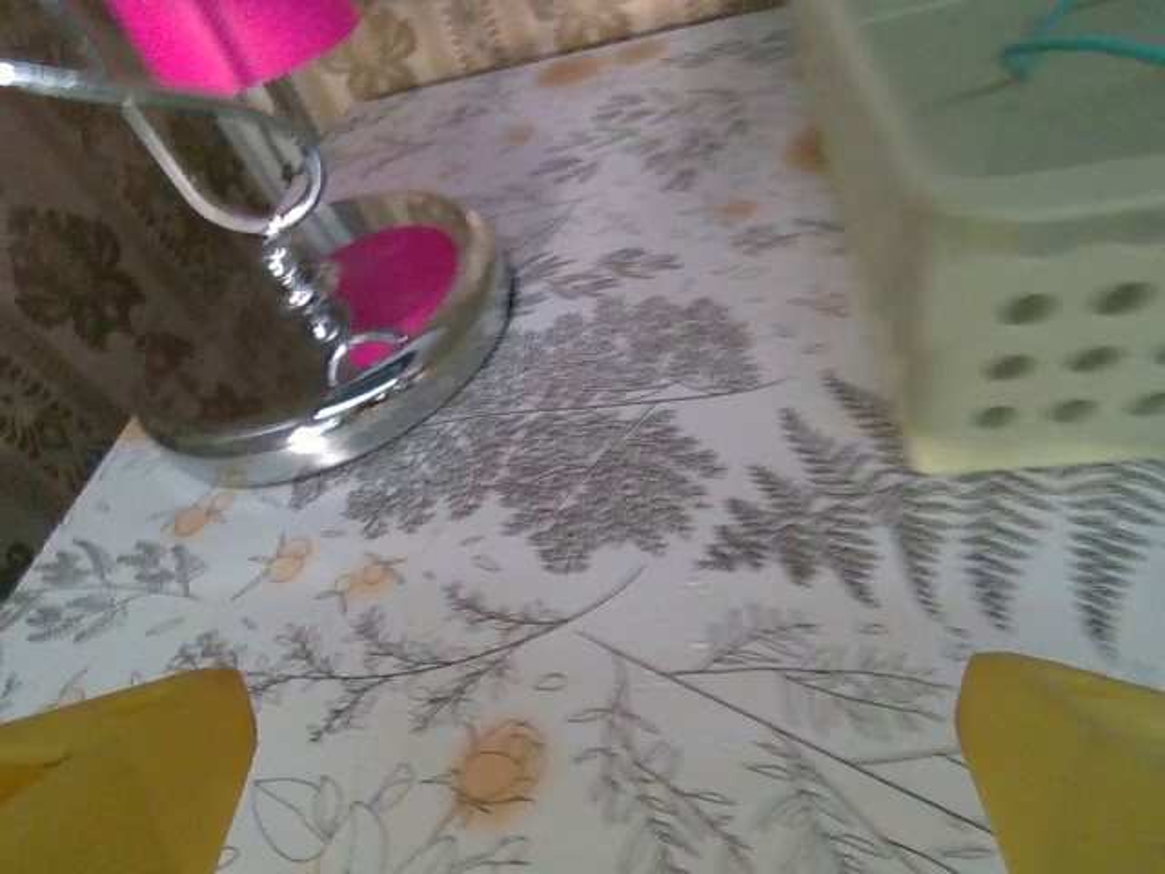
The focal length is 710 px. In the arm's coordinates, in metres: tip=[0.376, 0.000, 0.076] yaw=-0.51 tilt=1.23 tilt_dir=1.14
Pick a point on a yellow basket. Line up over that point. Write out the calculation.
Yellow basket: at (1002, 195)
Spot straight below the gripper: (672, 828)
Gap right in the picture: about 0.067 m
Gap up in the picture: about 0.057 m
Picture right, in the arm's axes = (cos(yaw), sin(yaw)) = (cos(-0.51), sin(-0.51)) = (0.873, -0.488)
Picture up, in the arm's axes = (-sin(yaw), cos(yaw)) = (0.488, 0.873)
Move = gap right * picture right + gap up * picture up = 0.067 * (0.873, -0.488) + 0.057 * (0.488, 0.873) = (0.086, 0.017) m
Goal = tip + move = (0.376, 0.000) + (0.086, 0.017) = (0.462, 0.017) m
Distance to move = sqrt(0.086^2 + 0.017^2) = 0.088 m
Lined up before the move (within 0.02 m)? 0.088 >= 0.02, so no
